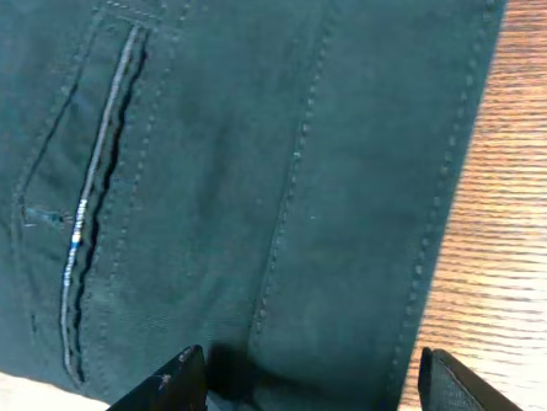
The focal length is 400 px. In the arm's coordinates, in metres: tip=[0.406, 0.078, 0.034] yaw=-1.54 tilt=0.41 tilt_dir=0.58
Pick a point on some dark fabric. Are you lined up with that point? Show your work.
Dark fabric: pixel (291, 116)
Spot straight below the gripper: (321, 366)
Error right in the picture: about -0.008 m
Error up in the picture: about 0.058 m
Picture right, in the arm's axes = (cos(yaw), sin(yaw)) = (cos(-1.54), sin(-1.54)) = (0.031, -1.000)
Picture up, in the arm's axes = (-sin(yaw), cos(yaw)) = (1.000, 0.031)
Move = error right * picture right + error up * picture up = -0.008 * (0.031, -1.000) + 0.058 * (1.000, 0.031) = (0.058, 0.010) m
New position = tip + move = (0.406, 0.078) + (0.058, 0.010) = (0.464, 0.088) m
Distance to move = sqrt(0.058^2 + 0.010^2) = 0.059 m
Lined up (within 0.02 m)? 0.059 >= 0.02, so no
